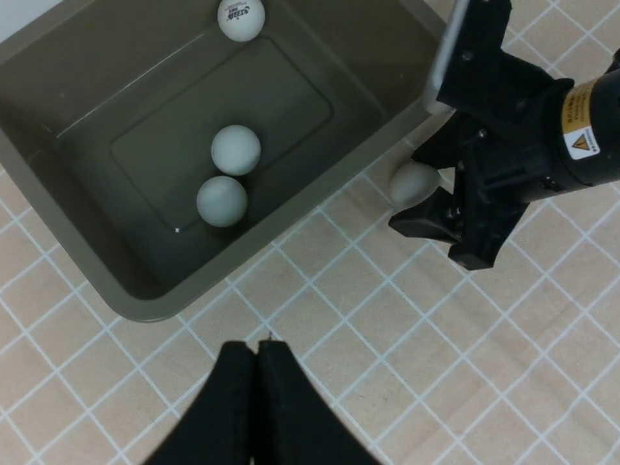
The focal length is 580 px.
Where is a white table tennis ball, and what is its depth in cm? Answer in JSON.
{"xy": [247, 23], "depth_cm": 47.5}
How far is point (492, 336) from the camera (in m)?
0.453
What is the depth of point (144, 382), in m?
0.438
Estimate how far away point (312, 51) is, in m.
0.503
